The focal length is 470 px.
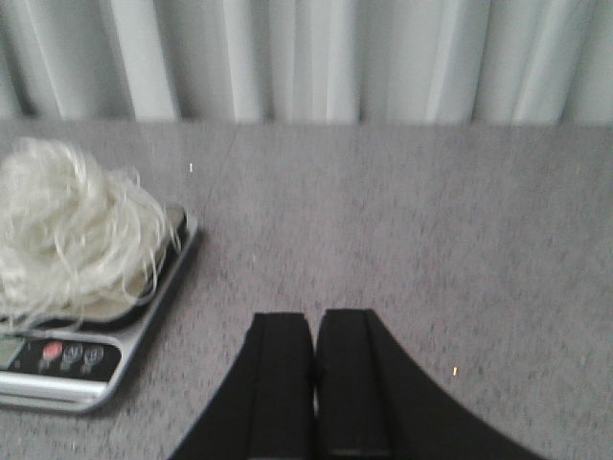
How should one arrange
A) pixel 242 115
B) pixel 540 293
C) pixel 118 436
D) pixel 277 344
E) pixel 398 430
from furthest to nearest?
pixel 242 115 → pixel 540 293 → pixel 118 436 → pixel 277 344 → pixel 398 430

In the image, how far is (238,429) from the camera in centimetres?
7.0

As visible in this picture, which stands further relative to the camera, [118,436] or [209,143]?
[209,143]

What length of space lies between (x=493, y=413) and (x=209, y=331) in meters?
0.21

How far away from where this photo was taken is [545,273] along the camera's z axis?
419mm

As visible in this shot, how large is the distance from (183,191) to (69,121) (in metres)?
0.27

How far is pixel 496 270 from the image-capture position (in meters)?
0.42

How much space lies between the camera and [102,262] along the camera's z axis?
34.0cm

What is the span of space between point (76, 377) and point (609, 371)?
36.8 centimetres

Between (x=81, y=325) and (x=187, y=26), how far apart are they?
0.47m

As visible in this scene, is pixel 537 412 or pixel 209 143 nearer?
pixel 537 412

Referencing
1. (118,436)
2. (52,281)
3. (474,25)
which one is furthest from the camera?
(474,25)

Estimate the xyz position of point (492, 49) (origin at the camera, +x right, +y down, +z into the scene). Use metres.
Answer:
(0.249, -0.223, 0.626)

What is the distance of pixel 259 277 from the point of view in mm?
417

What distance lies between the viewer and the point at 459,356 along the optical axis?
34.9 cm

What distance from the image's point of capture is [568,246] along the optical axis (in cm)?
44.8

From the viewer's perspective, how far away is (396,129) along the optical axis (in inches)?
25.78

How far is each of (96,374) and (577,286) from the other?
0.39 metres

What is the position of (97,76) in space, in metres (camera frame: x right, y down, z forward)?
(-0.305, -0.211, 0.702)

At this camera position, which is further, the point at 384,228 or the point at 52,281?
the point at 384,228

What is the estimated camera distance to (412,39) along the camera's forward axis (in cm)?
63.2

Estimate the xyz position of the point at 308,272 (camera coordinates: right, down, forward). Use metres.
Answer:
(0.005, 0.048, 0.422)

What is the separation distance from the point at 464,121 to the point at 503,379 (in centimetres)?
43.7
